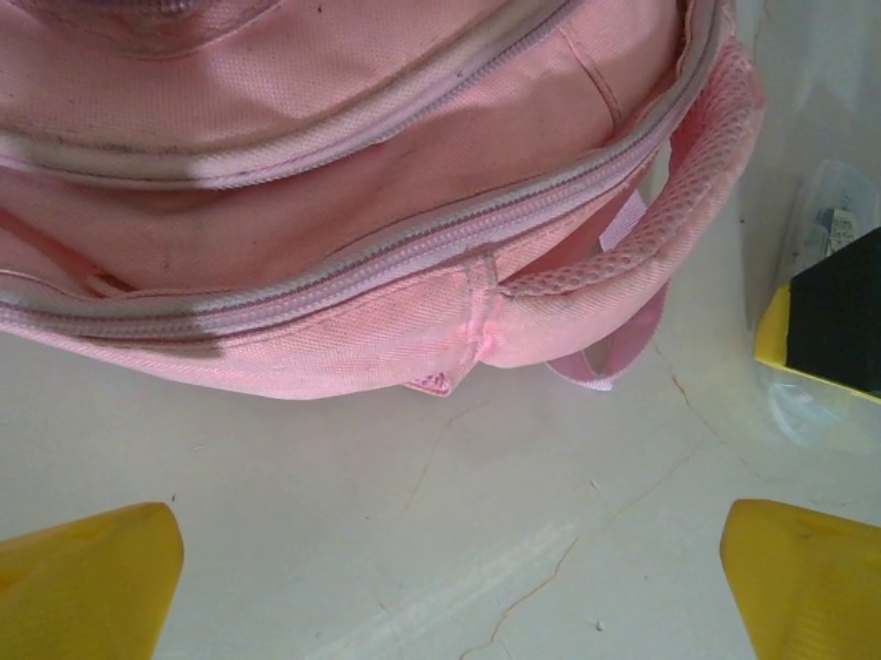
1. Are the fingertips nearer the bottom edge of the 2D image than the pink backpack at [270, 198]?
yes
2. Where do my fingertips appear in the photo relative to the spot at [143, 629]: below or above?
above
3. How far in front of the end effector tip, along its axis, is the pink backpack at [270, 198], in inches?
2.2 in
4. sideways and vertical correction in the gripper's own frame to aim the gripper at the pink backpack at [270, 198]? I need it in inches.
left 1.6 in / up 1.7 in
